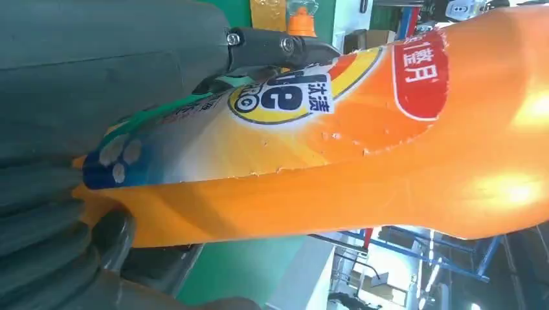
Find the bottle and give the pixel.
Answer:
[363,142]

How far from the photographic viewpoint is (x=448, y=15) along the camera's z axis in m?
3.363

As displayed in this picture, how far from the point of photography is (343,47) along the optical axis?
1.006m
